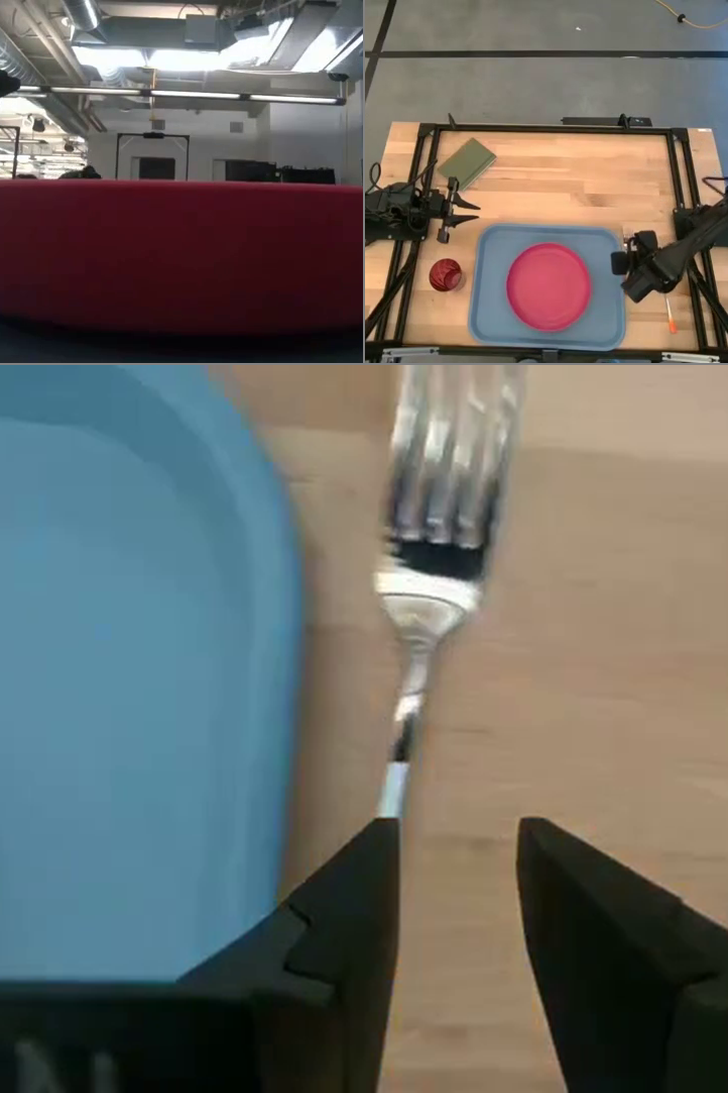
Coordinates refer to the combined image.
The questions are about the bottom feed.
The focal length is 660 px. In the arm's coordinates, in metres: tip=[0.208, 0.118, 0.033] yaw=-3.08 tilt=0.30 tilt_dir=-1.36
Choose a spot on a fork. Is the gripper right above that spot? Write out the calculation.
Fork: at (433, 487)
Where the gripper would land: (455, 793)
Gap right in the image ≈ -0.006 m
Gap up in the image ≈ 0.072 m
Image right, in the arm's axes = (cos(yaw), sin(yaw)) = (cos(-3.08), sin(-3.08)) = (-0.998, -0.062)
Image up, in the arm's axes = (-sin(yaw), cos(yaw)) = (0.062, -0.998)
Move = gap right × image right + gap up × image up = -0.006 × (-0.998, -0.062) + 0.072 × (0.062, -0.998) = (0.010, -0.071) m
Target = tip + move = (0.208, 0.118) + (0.010, -0.071) = (0.218, 0.047) m
Length of the move = √(0.010² + (-0.071)²) = 0.072 m
Lined up (within 0.02 m)? 0.072 ≥ 0.02, so no
